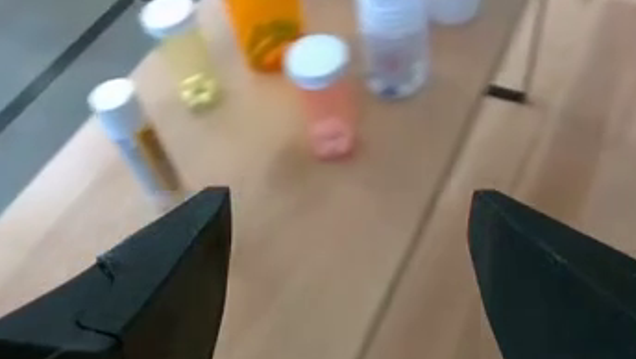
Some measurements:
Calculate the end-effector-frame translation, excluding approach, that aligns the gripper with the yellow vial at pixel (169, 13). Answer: 0.079 m to the left; 0.000 m up.
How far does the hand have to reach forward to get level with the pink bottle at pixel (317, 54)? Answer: 0.157 m.
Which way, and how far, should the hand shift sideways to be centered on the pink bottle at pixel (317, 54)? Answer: 0.006 m to the left.
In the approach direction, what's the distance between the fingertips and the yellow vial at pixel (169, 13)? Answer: 0.200 m.
